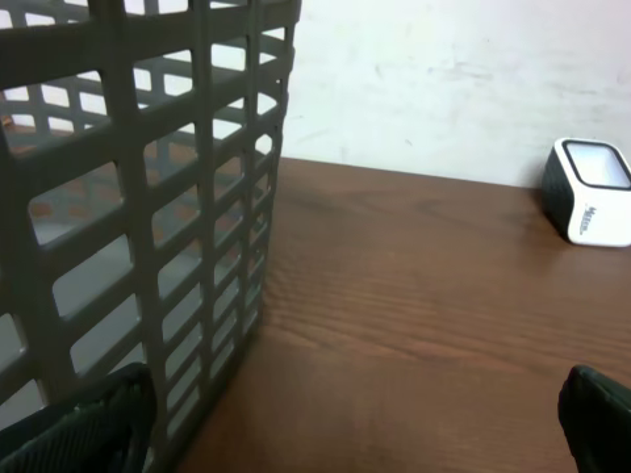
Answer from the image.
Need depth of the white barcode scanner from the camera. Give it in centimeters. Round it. 43 cm
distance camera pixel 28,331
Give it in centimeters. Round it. 11 cm
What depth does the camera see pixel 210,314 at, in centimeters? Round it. 21 cm
